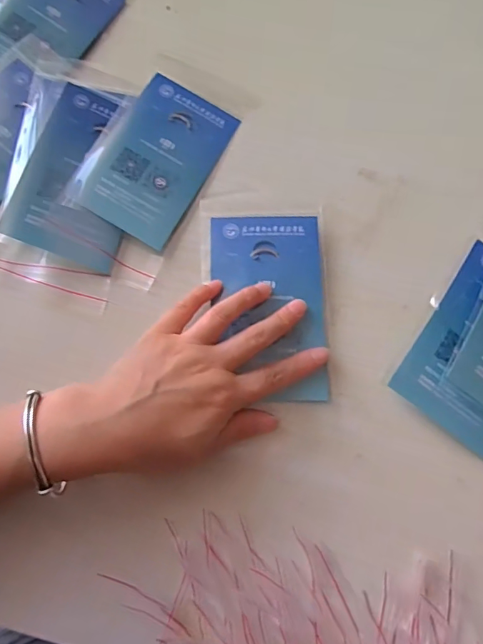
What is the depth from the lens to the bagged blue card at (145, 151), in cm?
36.7
